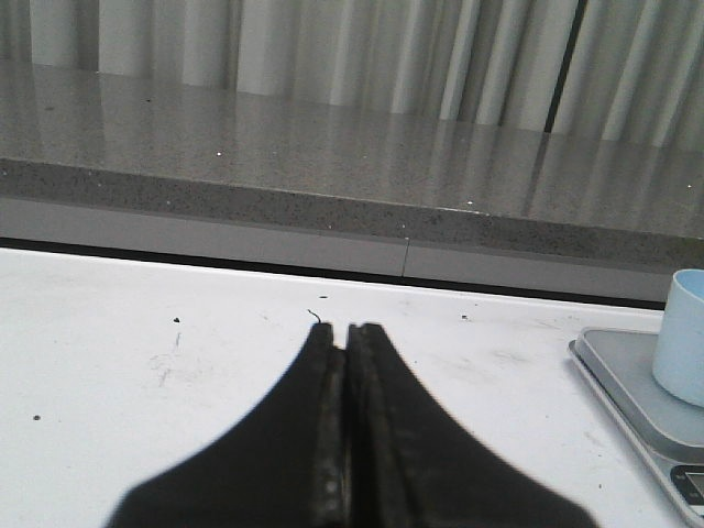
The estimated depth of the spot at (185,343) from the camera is 45 cm.
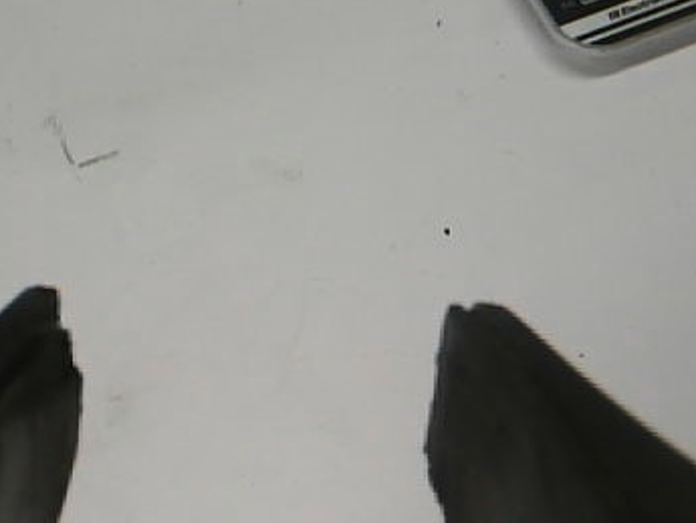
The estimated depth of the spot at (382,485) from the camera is 35 cm.
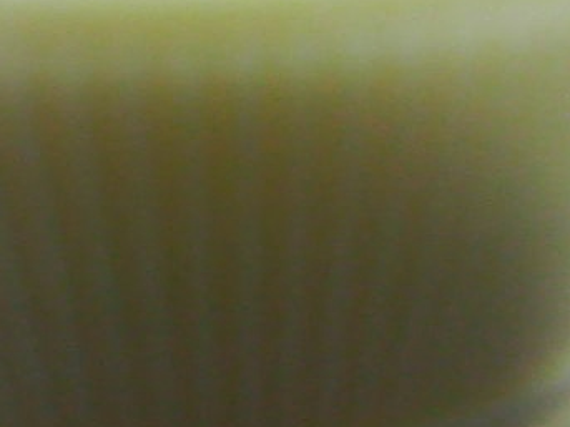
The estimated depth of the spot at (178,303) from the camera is 9 cm.
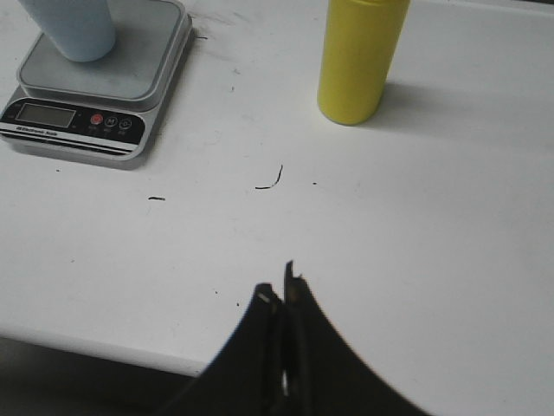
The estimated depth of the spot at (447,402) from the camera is 31 cm.
